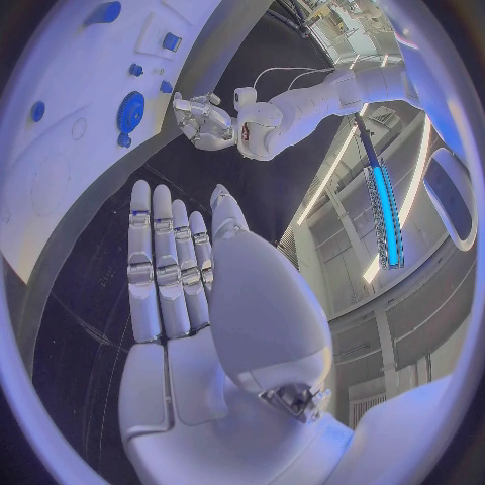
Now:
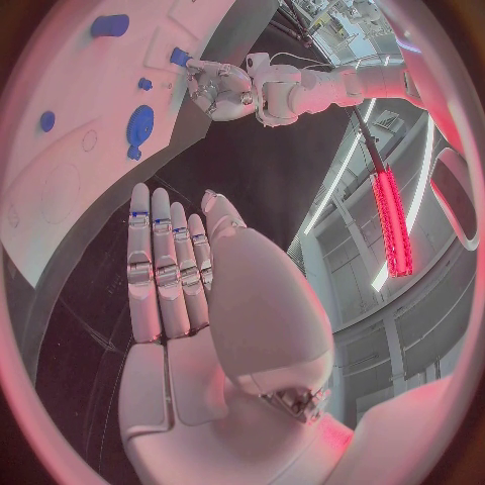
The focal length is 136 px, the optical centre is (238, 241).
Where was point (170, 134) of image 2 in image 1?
[161, 122]
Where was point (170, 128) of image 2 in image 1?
[161, 115]
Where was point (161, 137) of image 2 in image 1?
[151, 125]
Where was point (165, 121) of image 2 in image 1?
[156, 108]
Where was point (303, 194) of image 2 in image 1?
[296, 184]
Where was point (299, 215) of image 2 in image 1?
[292, 205]
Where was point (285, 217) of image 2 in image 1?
[278, 207]
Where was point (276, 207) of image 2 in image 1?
[269, 197]
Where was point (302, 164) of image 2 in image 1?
[296, 154]
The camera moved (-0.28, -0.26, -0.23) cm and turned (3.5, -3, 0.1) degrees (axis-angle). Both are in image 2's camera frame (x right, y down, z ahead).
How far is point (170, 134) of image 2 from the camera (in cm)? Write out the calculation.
Same point in image 1: (161, 122)
Lens distortion: too large to triangulate
Estimated depth ≈ 30.4 cm
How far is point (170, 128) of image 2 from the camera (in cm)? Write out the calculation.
Same point in image 1: (161, 115)
Lens distortion: too large to triangulate
Estimated depth ≈ 28.3 cm
